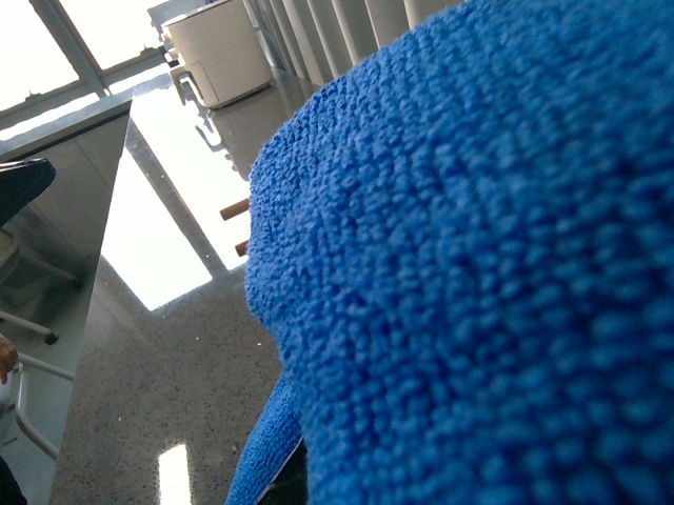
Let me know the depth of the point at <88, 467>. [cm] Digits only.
35.3
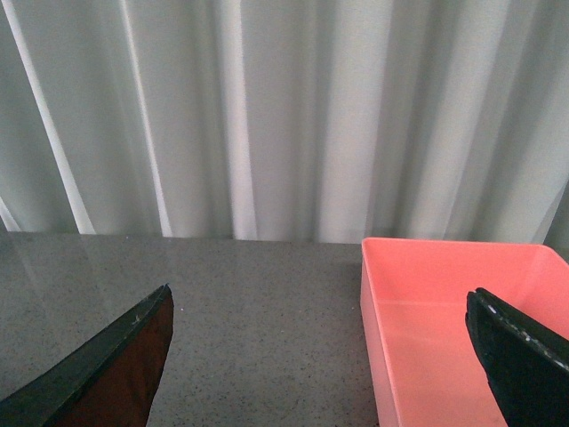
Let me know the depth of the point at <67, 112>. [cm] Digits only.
55.9
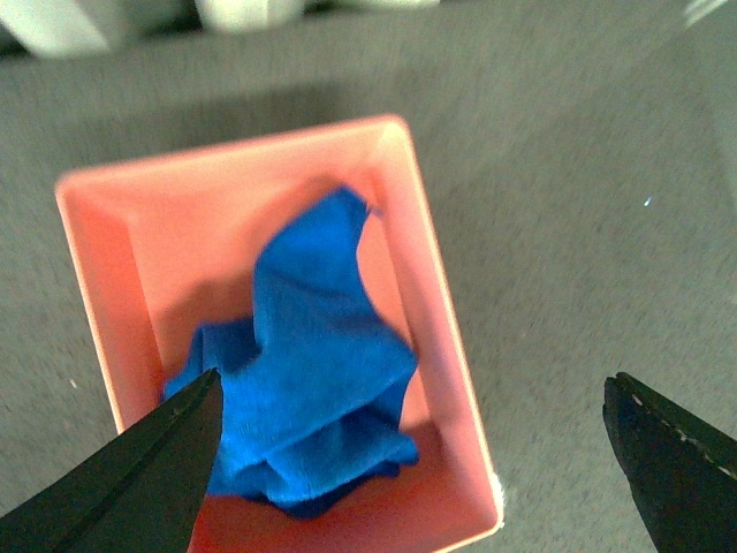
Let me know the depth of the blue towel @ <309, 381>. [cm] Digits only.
29.6
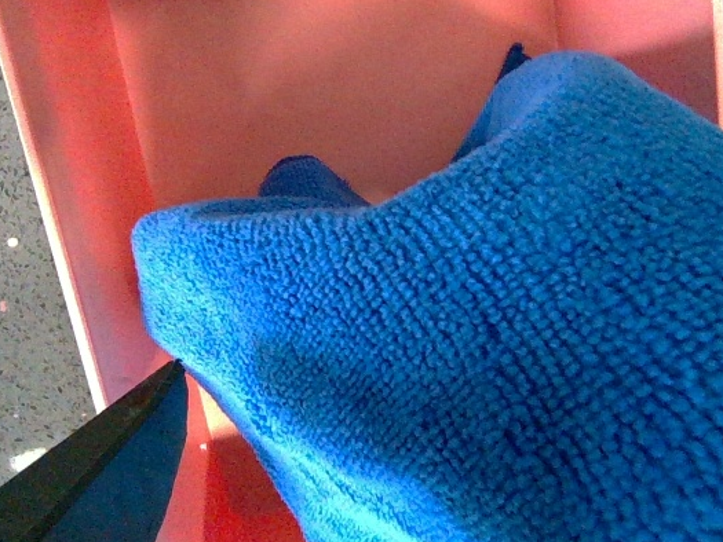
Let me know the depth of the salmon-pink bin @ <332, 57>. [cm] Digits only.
25.3
